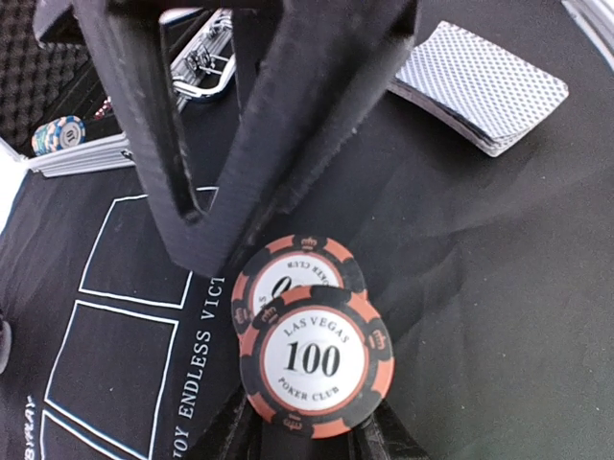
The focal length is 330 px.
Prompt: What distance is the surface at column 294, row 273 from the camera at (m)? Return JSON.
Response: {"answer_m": 0.095}

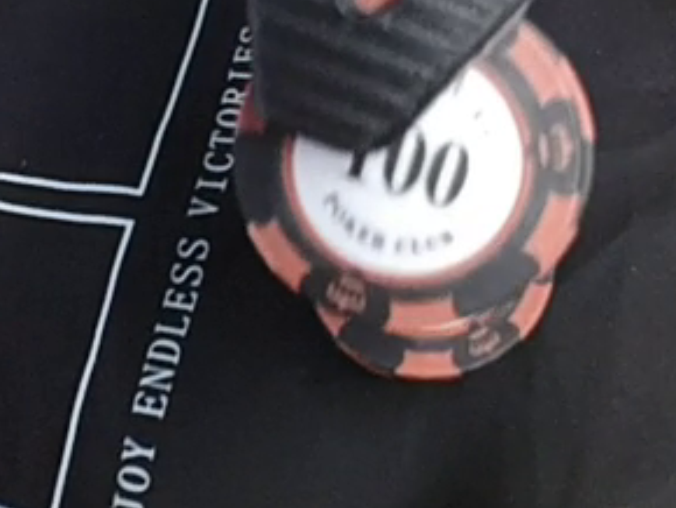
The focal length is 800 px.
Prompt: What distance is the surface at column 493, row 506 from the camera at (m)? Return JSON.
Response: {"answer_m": 0.139}

